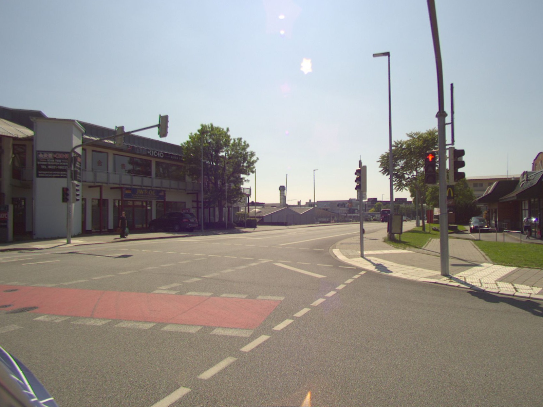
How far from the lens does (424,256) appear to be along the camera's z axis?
1079 cm

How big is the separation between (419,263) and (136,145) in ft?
97.4

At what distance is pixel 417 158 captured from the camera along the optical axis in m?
27.2

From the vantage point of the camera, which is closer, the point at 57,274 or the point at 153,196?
the point at 57,274

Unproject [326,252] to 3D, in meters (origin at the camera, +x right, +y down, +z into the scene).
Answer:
(2.15, 1.84, 12.95)

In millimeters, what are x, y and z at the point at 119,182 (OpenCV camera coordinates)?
(-12796, -1727, 29229)

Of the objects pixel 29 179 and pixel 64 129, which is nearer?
pixel 64 129

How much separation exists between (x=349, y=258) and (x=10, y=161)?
78.6 feet

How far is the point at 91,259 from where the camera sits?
1102 centimetres

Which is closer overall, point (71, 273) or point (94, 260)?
point (71, 273)

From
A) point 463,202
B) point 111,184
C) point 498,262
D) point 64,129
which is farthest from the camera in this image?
point 463,202

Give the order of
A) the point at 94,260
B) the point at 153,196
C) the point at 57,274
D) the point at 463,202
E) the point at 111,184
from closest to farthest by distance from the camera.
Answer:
the point at 57,274, the point at 94,260, the point at 111,184, the point at 153,196, the point at 463,202

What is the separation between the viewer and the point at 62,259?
11045 mm

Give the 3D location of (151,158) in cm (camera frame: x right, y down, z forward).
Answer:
(-1197, -439, 3446)

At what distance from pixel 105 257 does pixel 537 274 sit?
40.2ft

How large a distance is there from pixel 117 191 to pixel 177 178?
393 inches

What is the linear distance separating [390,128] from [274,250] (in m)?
8.19

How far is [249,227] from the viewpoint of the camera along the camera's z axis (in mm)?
40193

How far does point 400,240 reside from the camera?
1577cm

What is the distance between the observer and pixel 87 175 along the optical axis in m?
26.7

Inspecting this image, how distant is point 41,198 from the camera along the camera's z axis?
2299 cm

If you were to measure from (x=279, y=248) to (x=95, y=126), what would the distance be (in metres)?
22.6

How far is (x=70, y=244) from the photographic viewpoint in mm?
19209
